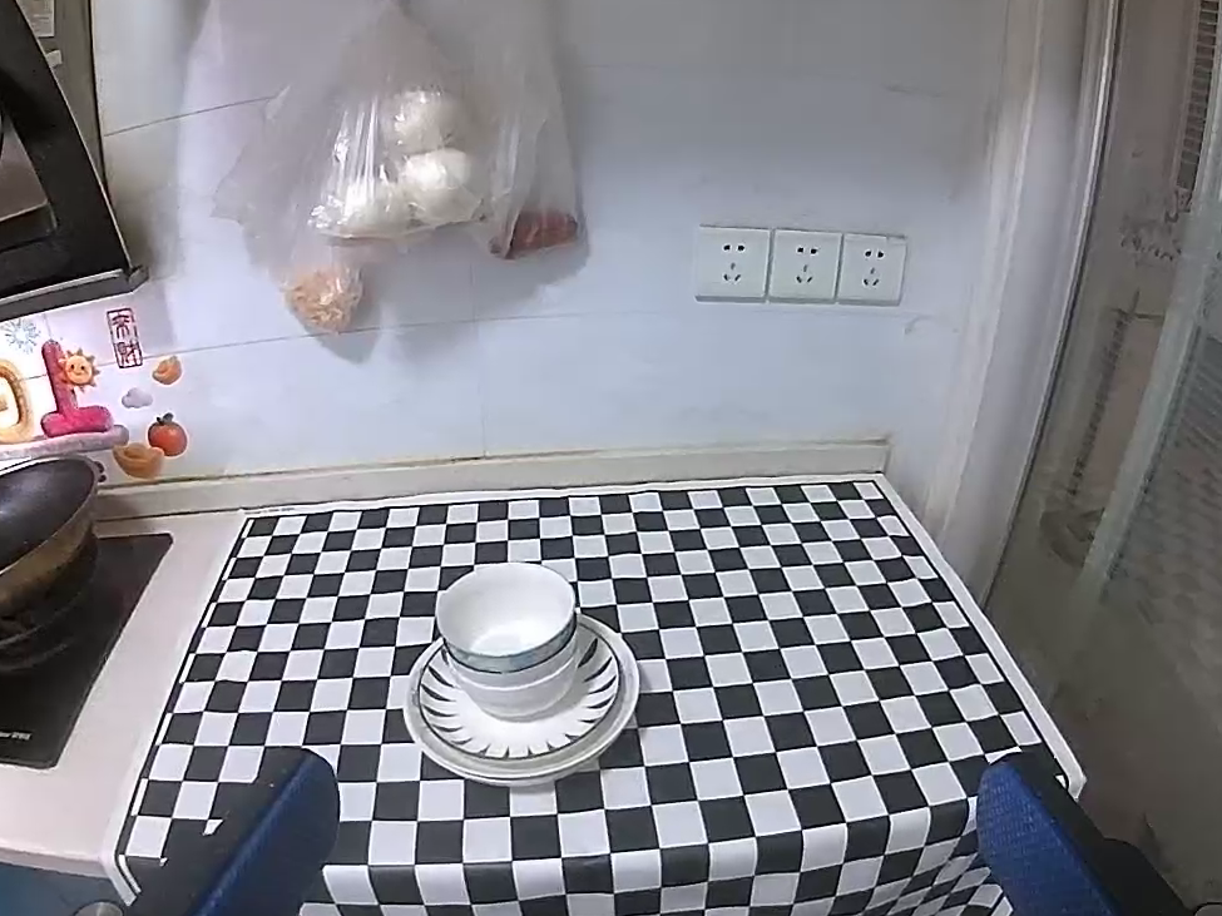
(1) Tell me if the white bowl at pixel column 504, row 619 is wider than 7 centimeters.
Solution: yep
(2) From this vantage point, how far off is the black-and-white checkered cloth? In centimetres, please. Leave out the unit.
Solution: 64
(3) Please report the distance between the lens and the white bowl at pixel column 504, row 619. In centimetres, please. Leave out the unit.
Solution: 68
